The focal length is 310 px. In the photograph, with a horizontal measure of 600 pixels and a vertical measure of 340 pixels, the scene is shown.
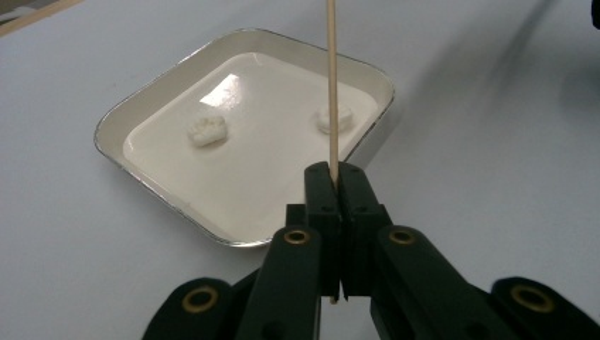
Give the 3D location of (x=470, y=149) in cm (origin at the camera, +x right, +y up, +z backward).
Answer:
(10.2, 1.2, -18.3)

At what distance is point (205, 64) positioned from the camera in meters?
0.239

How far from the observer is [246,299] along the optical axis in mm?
64

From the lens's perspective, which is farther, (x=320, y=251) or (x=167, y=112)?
(x=167, y=112)

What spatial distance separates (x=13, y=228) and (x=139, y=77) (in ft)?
0.453

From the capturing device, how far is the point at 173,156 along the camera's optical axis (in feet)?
0.634

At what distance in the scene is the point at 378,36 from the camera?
0.264 meters

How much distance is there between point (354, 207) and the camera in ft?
0.256

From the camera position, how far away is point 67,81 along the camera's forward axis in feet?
0.837

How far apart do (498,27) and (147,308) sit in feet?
1.058

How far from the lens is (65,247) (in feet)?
0.533

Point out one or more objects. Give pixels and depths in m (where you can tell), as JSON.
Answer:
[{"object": "white tray", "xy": [113, 128], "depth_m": 0.197}, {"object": "thin wooden skewer", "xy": [331, 78]}]

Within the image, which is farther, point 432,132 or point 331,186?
point 432,132

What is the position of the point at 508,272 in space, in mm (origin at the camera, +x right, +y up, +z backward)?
(95, -47, -139)

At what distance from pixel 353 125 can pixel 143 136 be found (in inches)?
5.51

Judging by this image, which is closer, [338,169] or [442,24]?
[338,169]

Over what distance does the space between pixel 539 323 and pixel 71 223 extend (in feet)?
0.681

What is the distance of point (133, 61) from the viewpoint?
0.266 meters
